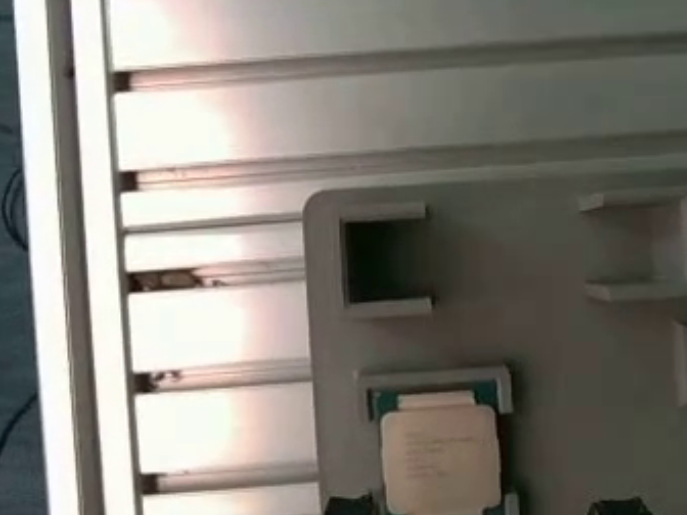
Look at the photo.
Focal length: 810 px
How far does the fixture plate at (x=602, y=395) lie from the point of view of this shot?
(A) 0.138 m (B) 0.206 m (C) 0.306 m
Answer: (C)
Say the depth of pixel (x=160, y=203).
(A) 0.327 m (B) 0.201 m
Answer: (A)
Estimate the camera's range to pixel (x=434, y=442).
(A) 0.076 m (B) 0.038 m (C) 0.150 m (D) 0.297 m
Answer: (D)
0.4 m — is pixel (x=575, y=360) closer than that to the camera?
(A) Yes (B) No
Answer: (A)
